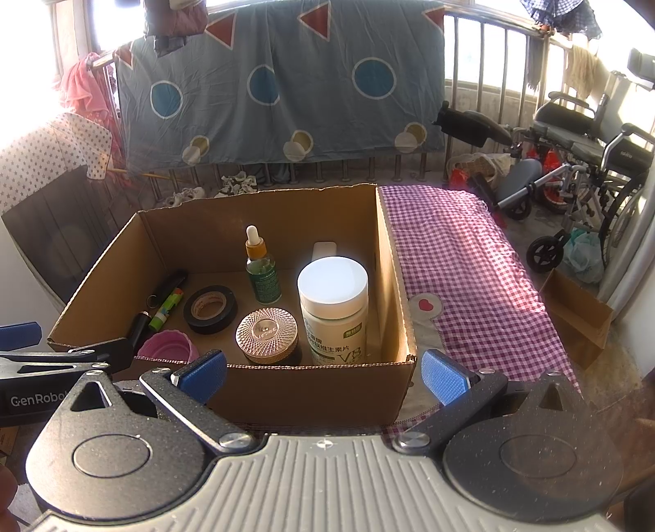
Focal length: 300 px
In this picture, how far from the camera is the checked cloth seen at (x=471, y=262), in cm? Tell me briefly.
Close to 36.7 centimeters.

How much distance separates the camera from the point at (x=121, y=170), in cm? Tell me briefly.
Depth: 141.9 centimeters.

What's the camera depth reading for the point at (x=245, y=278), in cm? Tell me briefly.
Around 37.4 centimeters.

